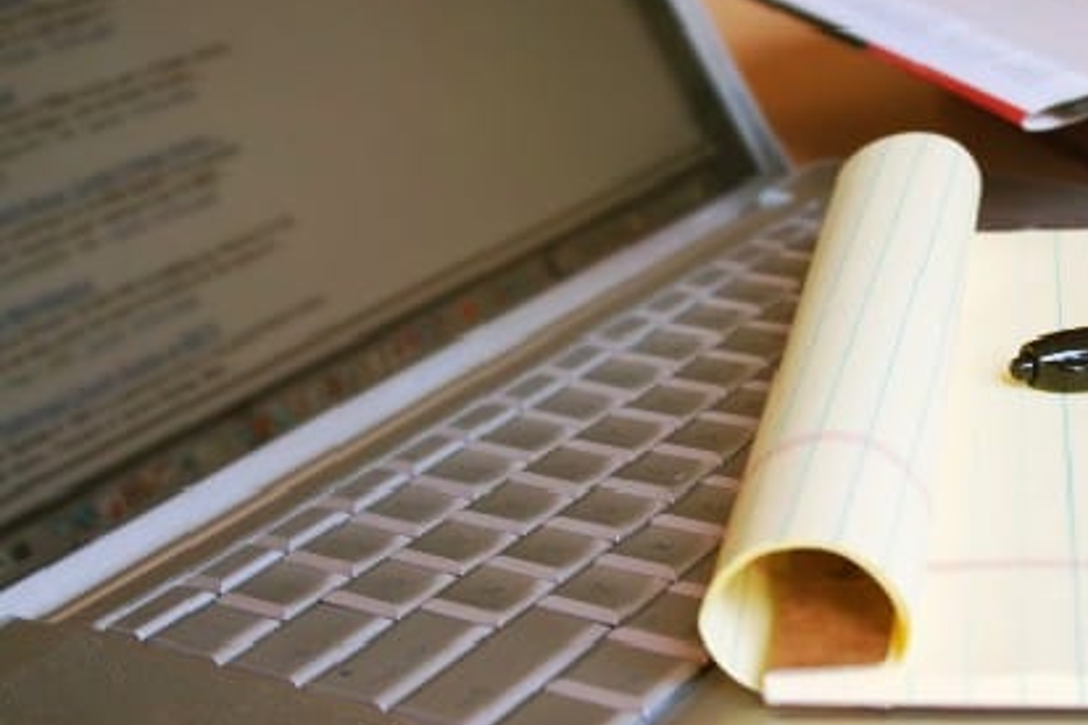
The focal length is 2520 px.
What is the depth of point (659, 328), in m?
0.755
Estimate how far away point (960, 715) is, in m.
0.559
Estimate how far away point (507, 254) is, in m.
0.790
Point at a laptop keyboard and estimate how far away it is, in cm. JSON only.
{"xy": [520, 531], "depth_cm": 64.1}
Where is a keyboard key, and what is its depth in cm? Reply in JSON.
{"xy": [501, 670], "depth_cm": 58.4}
